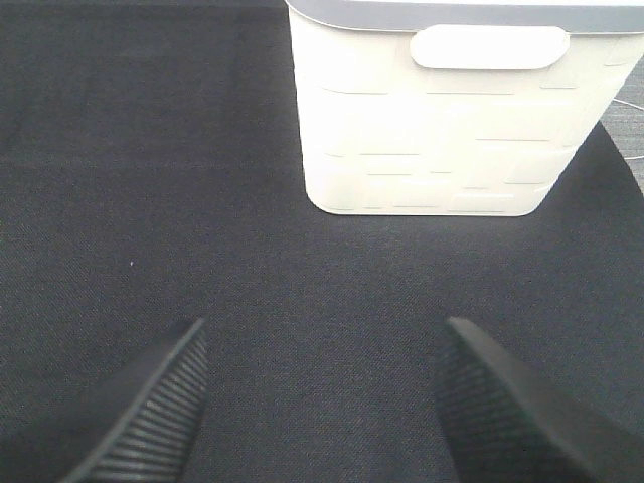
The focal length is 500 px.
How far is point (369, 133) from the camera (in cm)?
36.6
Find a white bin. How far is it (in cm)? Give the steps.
Position in the image: (453, 121)
Edge pixels: (298, 108), (606, 108)
Size in the image = 606 − 298 = 308 px
Actual size ≈ 21.3 cm
Depth = focal length × actual size / size in the image = 500 × 21.3 / 308 = 34.6 cm
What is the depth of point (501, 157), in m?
0.39
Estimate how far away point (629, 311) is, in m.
0.40
